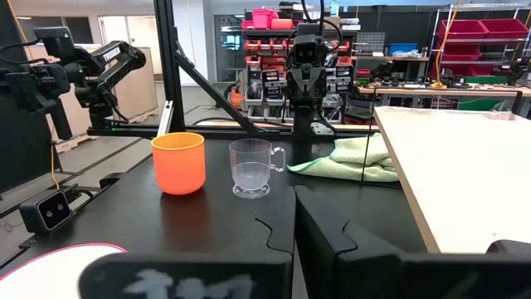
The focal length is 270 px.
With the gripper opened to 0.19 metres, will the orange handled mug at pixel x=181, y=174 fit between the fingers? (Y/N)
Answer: Y
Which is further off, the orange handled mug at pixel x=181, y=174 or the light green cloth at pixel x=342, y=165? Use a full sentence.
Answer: Depth comparison of the orange handled mug at pixel x=181, y=174 and the light green cloth at pixel x=342, y=165: the farther is the light green cloth.
